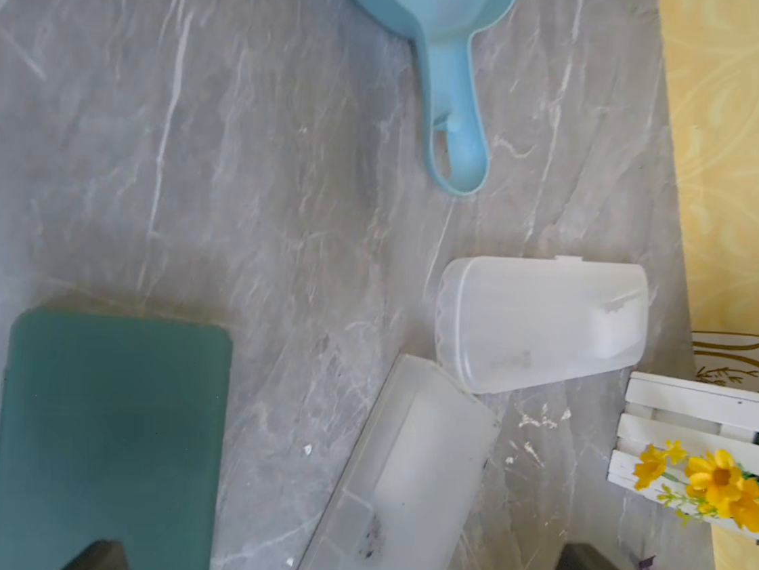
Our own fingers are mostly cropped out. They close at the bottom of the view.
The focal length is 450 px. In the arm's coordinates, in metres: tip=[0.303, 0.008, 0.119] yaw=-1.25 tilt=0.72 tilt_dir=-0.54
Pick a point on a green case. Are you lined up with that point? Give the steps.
Green case: at (114, 386)
Where the gripper would land if it went straight down: (203, 454)
Offset right in the image ≈ -0.029 m
Offset up in the image ≈ 0.027 m
Image right, in the arm's axes = (cos(yaw), sin(yaw)) = (cos(-1.25), sin(-1.25)) = (0.315, -0.949)
Image up, in the arm's axes = (-sin(yaw), cos(yaw)) = (0.949, 0.315)
Move = offset right × image right + offset up × image up = -0.029 × (0.315, -0.949) + 0.027 × (0.949, 0.315) = (0.016, 0.036) m
Target = tip + move = (0.303, 0.008) + (0.016, 0.036) = (0.319, 0.044) m
Length of the move = √(0.016² + 0.036²) = 0.039 m
Lined up (within 0.02 m)? 0.039 ≥ 0.02, so no
